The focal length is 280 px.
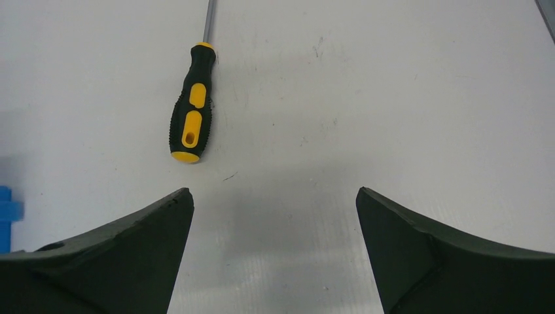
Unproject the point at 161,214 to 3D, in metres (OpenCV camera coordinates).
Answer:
(-0.045, 0.021, 0.109)

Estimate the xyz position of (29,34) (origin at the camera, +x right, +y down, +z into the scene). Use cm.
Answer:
(-24.1, -12.1, 27.3)

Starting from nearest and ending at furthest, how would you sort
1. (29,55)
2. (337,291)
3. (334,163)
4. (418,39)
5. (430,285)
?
(430,285), (337,291), (334,163), (418,39), (29,55)

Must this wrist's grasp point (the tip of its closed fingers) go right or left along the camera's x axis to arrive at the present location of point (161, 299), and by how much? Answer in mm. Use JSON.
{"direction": "left", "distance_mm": 44}

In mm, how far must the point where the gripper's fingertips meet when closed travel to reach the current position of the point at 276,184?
73

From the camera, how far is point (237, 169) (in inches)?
8.96

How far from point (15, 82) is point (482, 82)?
415 millimetres

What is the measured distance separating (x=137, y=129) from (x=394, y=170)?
0.707ft

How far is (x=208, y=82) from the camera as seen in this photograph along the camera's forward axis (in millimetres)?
231

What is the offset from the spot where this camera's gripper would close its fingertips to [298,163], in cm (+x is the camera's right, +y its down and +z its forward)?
(1.8, -1.4, 7.6)

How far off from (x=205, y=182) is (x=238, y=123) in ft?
0.183

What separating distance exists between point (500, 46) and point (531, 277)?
0.265 meters

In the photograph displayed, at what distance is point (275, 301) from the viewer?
0.668 ft

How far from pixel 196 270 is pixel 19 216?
15.5 cm

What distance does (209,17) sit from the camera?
0.858ft

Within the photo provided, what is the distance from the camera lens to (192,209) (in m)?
0.152

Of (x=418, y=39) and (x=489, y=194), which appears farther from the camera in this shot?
(x=418, y=39)

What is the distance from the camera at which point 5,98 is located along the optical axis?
258mm

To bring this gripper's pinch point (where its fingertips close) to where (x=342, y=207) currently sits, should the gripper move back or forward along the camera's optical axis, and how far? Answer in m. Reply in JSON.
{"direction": "forward", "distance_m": 0.066}

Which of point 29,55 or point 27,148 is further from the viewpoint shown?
point 29,55

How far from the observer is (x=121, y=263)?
0.082 m

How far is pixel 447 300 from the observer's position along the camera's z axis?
0.072m

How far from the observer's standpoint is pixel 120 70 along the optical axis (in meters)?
0.256

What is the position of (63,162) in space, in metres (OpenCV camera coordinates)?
(-0.184, 0.003, 0.240)

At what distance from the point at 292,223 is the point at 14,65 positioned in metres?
0.300

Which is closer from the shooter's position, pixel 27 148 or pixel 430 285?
pixel 430 285

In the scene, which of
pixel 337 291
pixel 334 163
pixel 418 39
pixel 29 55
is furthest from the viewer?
pixel 29 55
